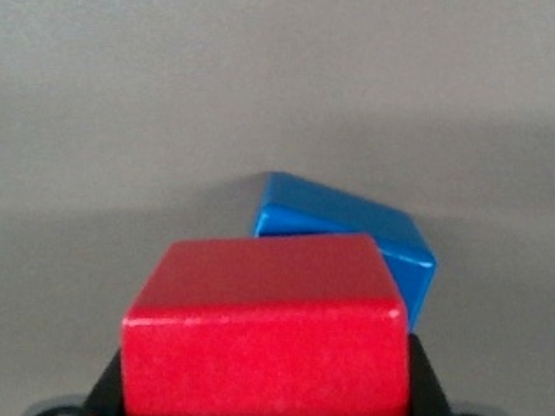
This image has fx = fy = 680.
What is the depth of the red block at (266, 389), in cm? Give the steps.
Actual span ≈ 5.2 cm
Opposite edges: (125, 394), (408, 384)
Span in pixels = √((408 − 125)² + (394 − 384)²) = 283 px
Depth = focal length × actual span ÷ span in pixels = 680 × 5.2 ÷ 283 = 12.5 cm
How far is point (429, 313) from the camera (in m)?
0.234
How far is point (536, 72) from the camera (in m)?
0.224
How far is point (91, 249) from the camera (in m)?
0.228
